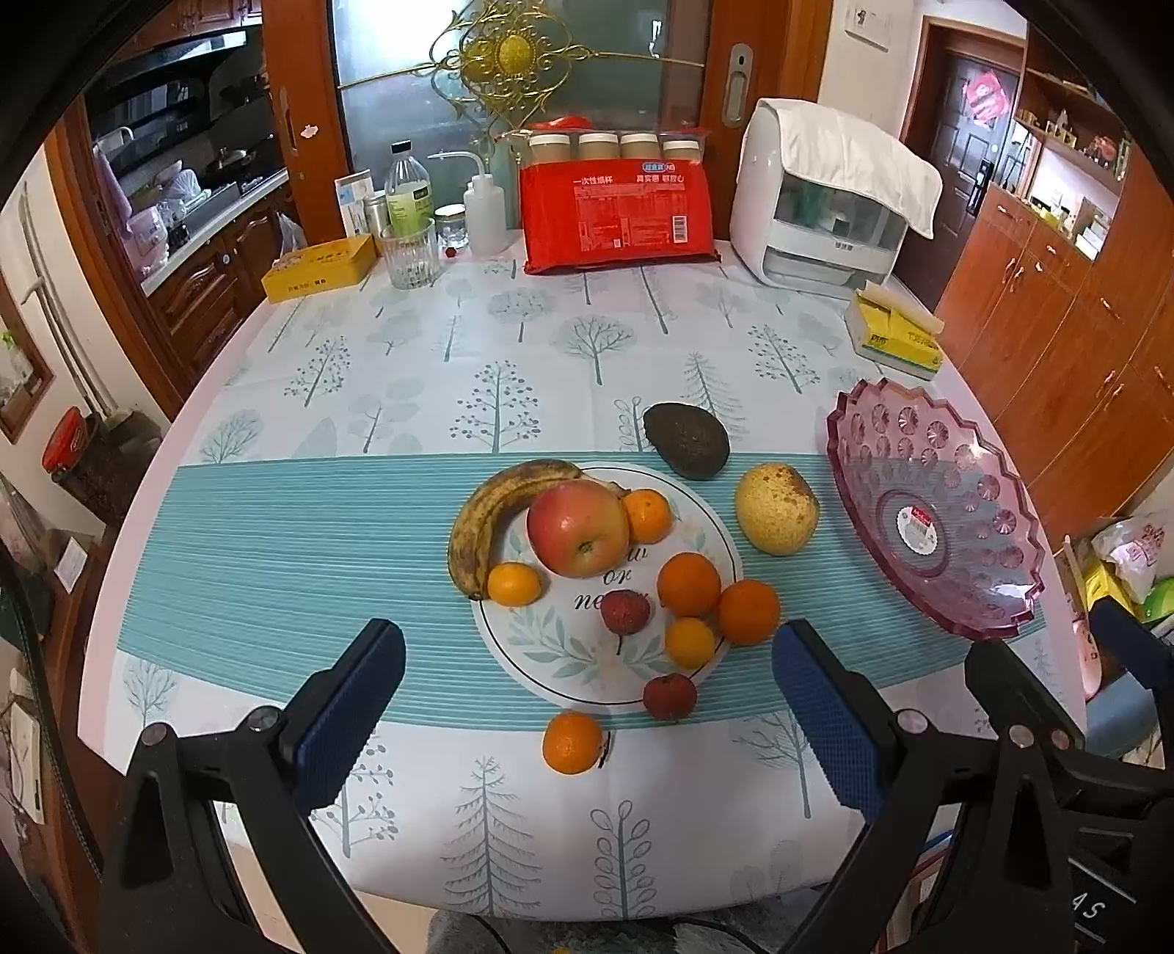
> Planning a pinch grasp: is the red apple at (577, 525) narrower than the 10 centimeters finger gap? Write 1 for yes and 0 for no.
1
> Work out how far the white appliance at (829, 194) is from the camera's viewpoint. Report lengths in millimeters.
about 452 millimeters
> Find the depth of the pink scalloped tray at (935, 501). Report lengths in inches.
about 14.5 inches
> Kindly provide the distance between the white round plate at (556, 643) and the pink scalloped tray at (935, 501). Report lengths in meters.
about 0.405 meters
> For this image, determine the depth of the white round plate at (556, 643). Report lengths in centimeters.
about 29.9 centimeters
